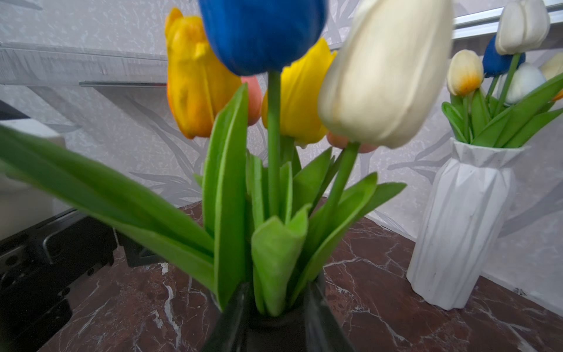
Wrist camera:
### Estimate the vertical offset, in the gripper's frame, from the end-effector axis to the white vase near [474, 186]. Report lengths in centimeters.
down by 3.2 centimetres

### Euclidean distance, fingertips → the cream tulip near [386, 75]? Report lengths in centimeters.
approximately 9.2 centimetres

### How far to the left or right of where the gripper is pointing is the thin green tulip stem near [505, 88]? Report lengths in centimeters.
right by 25.4 centimetres

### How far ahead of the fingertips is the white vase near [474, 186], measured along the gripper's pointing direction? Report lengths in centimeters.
approximately 15.0 centimetres

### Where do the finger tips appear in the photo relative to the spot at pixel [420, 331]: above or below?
above

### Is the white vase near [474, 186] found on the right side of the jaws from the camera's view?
yes

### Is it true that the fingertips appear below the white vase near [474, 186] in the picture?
yes

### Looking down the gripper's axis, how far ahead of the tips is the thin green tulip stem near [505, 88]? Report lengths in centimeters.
approximately 16.8 centimetres

